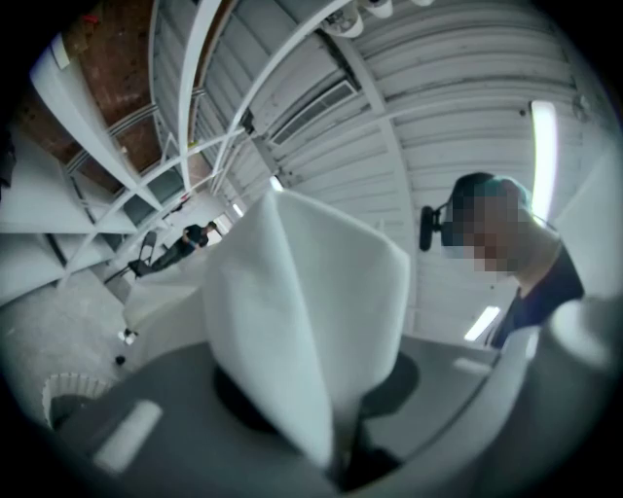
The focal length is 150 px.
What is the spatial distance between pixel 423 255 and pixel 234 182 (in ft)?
14.40

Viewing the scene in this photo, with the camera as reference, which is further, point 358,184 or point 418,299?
point 418,299

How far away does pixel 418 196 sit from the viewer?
135.4 centimetres

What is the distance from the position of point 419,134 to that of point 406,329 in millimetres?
4518

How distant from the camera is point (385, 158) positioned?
1.30 meters

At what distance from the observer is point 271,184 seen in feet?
9.05

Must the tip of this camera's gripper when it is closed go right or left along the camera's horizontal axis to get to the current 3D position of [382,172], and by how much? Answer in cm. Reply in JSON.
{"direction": "right", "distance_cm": 75.3}

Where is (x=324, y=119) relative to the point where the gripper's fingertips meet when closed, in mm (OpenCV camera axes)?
(117, -1511, 1218)

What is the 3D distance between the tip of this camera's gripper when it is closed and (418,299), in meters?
3.21

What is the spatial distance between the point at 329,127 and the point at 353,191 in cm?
83.8

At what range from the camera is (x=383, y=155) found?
1294 mm

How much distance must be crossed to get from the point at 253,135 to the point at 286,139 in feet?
2.13

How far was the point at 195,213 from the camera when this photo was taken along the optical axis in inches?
160.67

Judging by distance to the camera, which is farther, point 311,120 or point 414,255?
point 414,255

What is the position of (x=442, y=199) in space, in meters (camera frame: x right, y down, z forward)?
(1.335, -0.509, 1.192)

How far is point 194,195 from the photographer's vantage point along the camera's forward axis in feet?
10.16

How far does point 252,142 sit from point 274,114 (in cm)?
88.4

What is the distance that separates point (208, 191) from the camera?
14.219ft

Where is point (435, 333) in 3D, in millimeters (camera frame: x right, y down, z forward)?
(3075, 2132, 2762)

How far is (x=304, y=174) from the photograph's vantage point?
212.0 centimetres

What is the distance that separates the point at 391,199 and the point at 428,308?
2.45 metres

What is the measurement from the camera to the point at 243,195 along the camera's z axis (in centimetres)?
360.1

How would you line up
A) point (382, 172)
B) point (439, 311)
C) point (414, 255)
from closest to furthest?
point (382, 172) < point (414, 255) < point (439, 311)

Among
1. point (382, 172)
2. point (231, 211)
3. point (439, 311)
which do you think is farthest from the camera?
point (231, 211)

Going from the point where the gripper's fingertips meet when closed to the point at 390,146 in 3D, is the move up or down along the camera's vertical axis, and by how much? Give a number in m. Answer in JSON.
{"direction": "up", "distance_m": 0.942}

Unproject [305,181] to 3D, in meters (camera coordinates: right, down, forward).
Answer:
(-0.133, -1.078, 2.216)

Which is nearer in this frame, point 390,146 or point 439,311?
point 390,146
